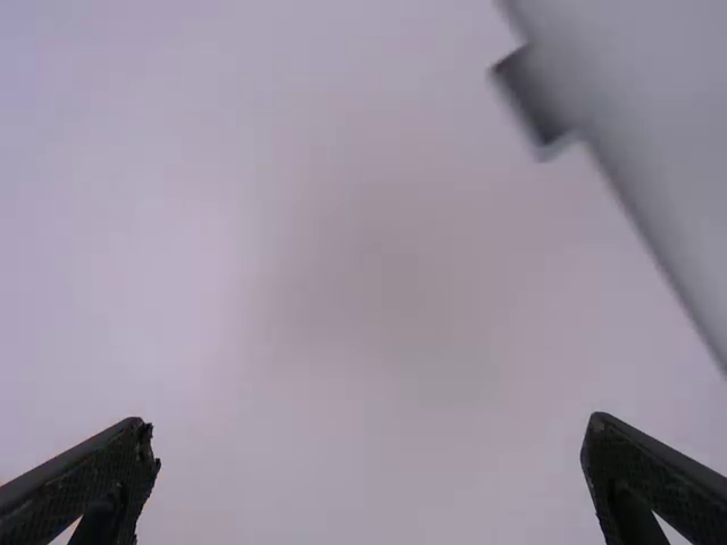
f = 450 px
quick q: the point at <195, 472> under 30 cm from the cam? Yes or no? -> Yes
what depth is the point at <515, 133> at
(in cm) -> 27.0 cm
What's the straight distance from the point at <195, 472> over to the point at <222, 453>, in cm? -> 1.8 cm
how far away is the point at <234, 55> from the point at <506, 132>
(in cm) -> 16.3 cm
